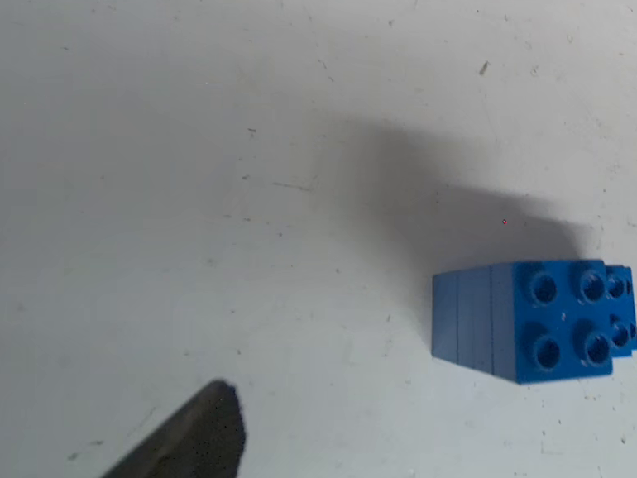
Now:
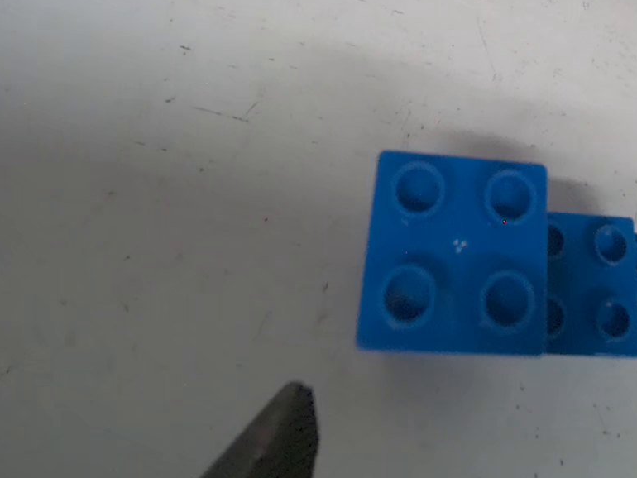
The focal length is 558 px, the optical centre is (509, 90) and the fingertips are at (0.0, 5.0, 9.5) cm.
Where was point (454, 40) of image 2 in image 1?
[464, 112]
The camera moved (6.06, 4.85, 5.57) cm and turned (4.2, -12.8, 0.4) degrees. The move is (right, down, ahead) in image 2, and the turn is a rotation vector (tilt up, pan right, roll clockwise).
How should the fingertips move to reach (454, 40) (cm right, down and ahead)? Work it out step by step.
Same point in image 1: (464, 112)
Lens distortion: small
With the camera's turn undone = (464, 112) rotated by (-4.2, 12.8, -0.4) degrees = (590, 154)
Shift in x = 590 - 454 = 136 px
Pixels from centre = 590 - 509 = 81 px
Depth = (focal length * move right - pixels from centre * move ahead) / shift = (558 * 6.06 - 81 * 5.57) / 136 = (3381.48 - 451.17) / 136 = 2930.31 / 136 = 21.5 cm
Right of the camera = (x - centre x) * depth / focal length = (454 - 509) * 21.5 / 558 = -2.1 cm
Down from the camera = (y - centre y) * depth / focal length = (40 - 90) * 21.5 / 558 = -1.9 cm
Offset = (right, down, depth) - fingertips = (-2.1, -1.9, 21.5) - (0.0, 5.0, 9.5) = (-2.1, -6.9, 12.0) cm
Is that point where the fingertips would close? no
